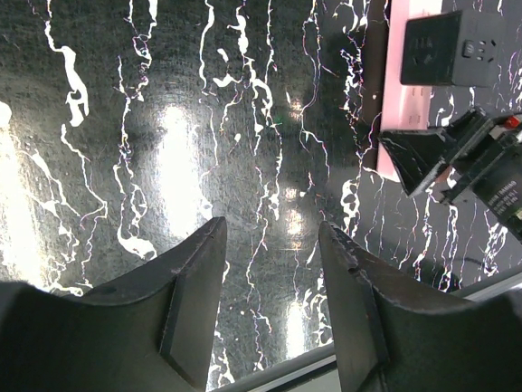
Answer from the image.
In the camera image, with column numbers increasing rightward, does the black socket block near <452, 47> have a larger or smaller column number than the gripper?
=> Larger.
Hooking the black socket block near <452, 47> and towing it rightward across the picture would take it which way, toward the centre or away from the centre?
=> Away from the centre.
